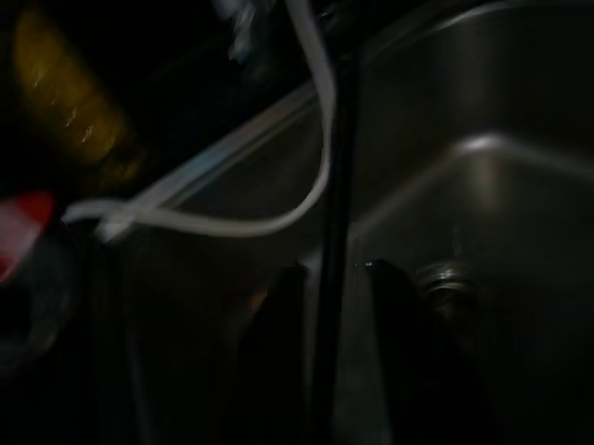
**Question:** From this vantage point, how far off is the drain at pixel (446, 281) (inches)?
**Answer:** 17.7 inches

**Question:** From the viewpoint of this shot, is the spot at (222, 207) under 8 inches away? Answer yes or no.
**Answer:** no

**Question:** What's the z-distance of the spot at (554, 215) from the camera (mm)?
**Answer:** 452 millimetres

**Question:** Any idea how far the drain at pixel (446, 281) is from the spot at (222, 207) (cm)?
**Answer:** 27.6 centimetres

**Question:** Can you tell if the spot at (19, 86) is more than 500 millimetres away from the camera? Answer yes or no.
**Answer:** no

